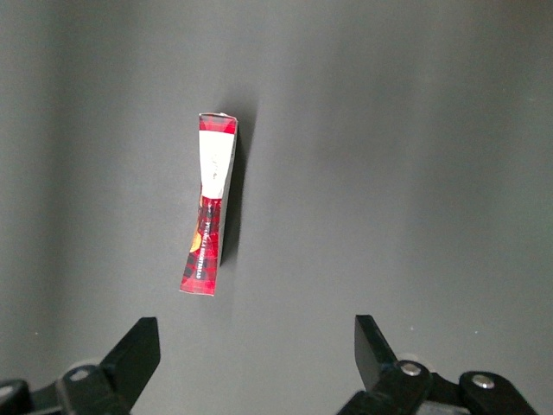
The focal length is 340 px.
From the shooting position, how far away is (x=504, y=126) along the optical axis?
484 millimetres

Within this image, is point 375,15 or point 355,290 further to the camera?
point 355,290

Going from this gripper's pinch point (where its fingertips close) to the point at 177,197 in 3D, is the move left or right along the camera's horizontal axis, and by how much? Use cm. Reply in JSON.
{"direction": "left", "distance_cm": 13.1}

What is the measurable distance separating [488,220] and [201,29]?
0.50 m

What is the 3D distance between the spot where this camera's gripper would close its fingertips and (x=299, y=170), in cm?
33.5

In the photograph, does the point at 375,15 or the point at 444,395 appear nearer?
the point at 444,395

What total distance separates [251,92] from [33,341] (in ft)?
1.60

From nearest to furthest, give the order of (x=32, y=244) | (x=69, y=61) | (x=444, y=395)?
(x=444, y=395) → (x=69, y=61) → (x=32, y=244)

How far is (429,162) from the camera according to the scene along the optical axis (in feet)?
1.60

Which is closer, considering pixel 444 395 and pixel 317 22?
pixel 444 395

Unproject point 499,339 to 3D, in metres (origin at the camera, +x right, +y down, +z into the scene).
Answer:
(0.365, 0.211, 0.551)

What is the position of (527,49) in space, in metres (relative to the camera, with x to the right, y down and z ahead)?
(0.346, -0.226, 0.466)

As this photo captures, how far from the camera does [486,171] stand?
1.625 ft

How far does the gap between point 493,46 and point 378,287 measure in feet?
1.25

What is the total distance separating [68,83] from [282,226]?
34.4 cm

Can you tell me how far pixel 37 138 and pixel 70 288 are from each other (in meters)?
0.21

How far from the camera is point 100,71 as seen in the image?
1.432 feet

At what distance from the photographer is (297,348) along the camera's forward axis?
0.53 metres

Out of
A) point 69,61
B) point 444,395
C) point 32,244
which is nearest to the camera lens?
point 444,395

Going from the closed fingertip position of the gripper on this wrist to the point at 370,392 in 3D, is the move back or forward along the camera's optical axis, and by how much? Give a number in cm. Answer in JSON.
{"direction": "back", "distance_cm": 7.7}

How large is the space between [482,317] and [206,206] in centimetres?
47.9

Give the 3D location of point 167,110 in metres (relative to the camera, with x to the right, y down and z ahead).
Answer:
(-0.151, -0.137, 0.451)

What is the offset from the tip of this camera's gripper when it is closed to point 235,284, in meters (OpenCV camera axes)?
(-0.053, 0.056, 0.339)

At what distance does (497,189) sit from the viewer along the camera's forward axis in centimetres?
50.2

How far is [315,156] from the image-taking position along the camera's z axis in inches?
18.70

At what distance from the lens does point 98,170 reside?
0.46 metres

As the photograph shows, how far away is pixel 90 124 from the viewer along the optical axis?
1.470ft
